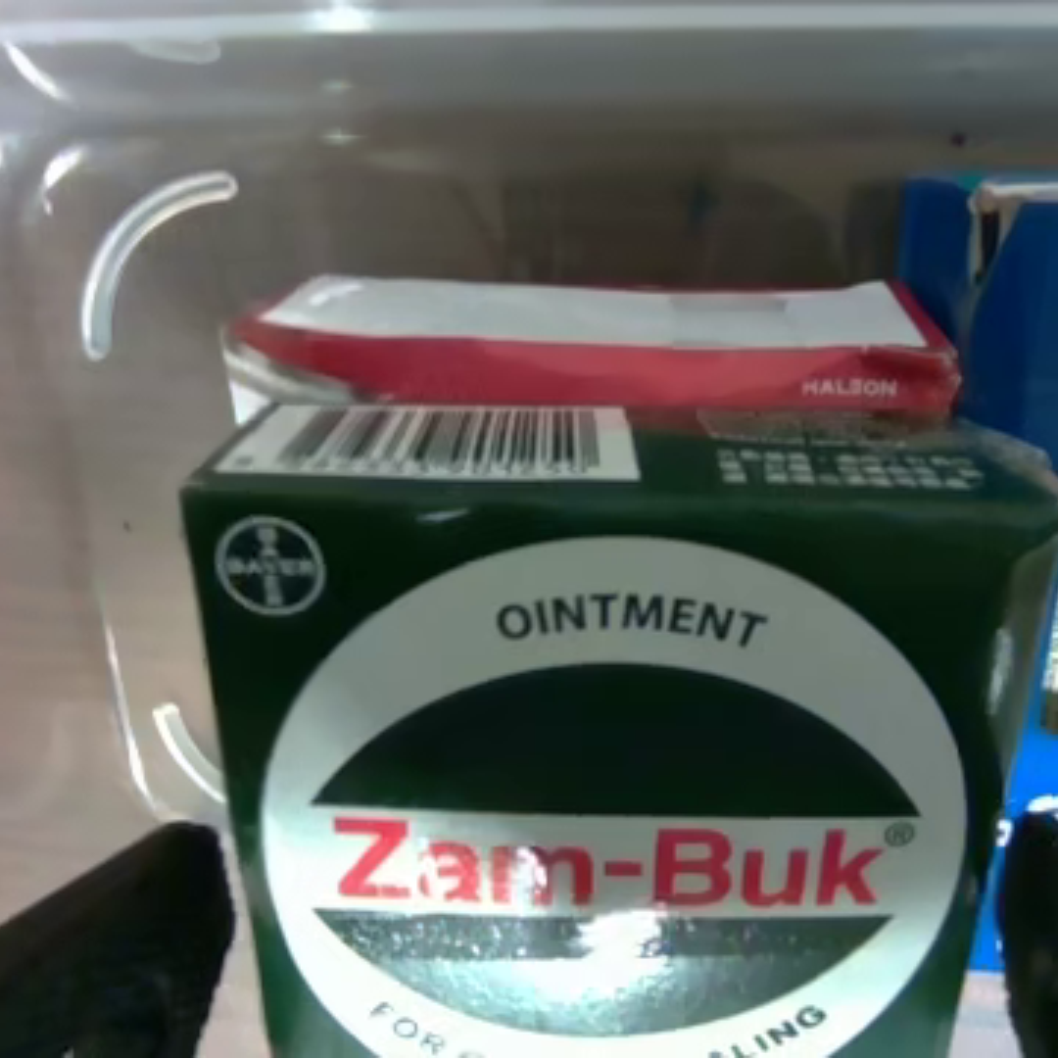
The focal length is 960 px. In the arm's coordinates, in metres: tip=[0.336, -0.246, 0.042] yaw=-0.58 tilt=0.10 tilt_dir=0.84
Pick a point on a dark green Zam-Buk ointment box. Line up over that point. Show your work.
Dark green Zam-Buk ointment box: at (612, 794)
Where the gripper would land: (580, 869)
Gap right in the picture ≈ 0.002 m
Gap up in the picture ≈ 0.019 m
Picture right, in the arm's axes = (cos(yaw), sin(yaw)) = (cos(-0.58), sin(-0.58)) = (0.836, -0.548)
Picture up, in the arm's axes = (-sin(yaw), cos(yaw)) = (0.548, 0.836)
Move = gap right × picture right + gap up × picture up = 0.002 × (0.836, -0.548) + 0.019 × (0.548, 0.836) = (0.012, 0.015) m
New position = tip + move = (0.336, -0.246) + (0.012, 0.015) = (0.348, -0.231) m
Distance to move = √(0.012² + 0.015²) = 0.019 m
Lined up before moving (within 0.02 m)? 0.019 < 0.02, so yes
